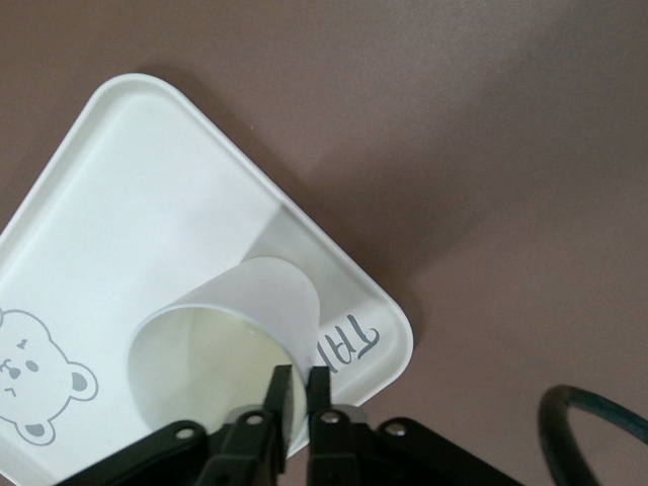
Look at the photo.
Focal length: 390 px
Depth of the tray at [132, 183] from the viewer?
21.9 centimeters.
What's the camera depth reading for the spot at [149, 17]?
19.6 centimeters.
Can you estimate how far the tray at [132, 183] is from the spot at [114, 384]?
14.3 centimeters.
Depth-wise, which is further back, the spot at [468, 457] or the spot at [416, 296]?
The spot at [416, 296].
